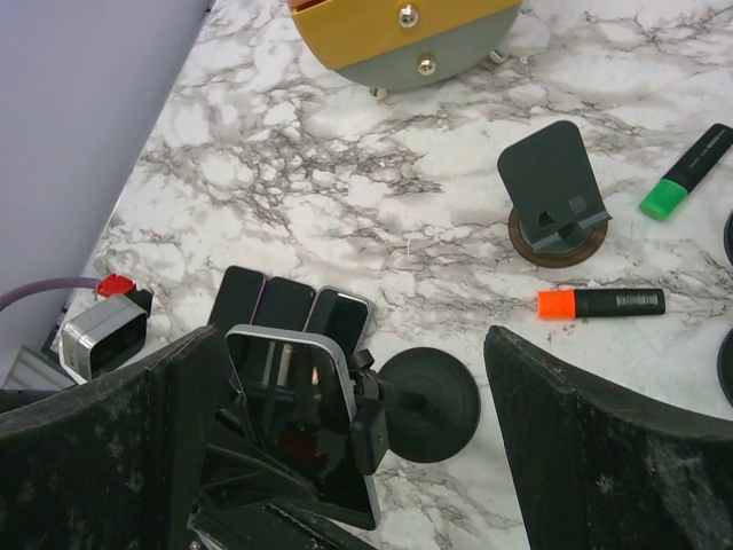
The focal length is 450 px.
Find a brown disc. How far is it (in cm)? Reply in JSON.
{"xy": [570, 258], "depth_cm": 43.4}
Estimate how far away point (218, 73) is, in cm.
74.5
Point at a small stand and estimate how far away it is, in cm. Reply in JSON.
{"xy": [558, 218], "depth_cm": 39.2}
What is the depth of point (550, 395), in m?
0.095
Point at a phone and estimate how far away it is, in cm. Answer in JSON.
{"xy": [339, 317], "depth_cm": 51.1}
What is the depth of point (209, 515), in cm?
51.7
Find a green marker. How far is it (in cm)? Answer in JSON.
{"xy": [708, 149], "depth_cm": 40.6}
